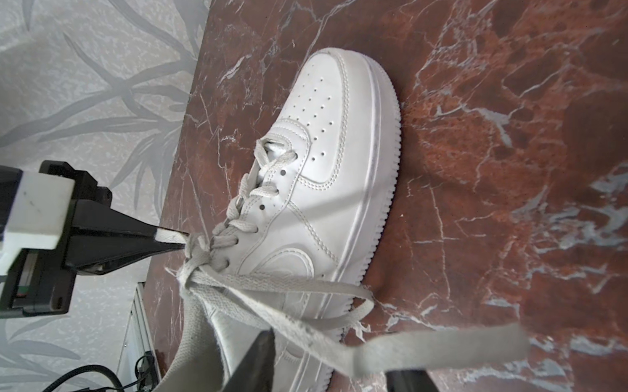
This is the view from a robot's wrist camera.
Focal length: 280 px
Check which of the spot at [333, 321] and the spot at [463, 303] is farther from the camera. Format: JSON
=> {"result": "spot at [333, 321]"}
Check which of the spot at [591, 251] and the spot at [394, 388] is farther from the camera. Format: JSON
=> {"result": "spot at [591, 251]"}
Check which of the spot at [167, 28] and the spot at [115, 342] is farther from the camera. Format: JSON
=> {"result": "spot at [115, 342]"}
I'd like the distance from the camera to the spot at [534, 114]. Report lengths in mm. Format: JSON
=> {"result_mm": 143}
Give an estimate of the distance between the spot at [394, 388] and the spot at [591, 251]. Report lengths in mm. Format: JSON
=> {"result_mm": 112}
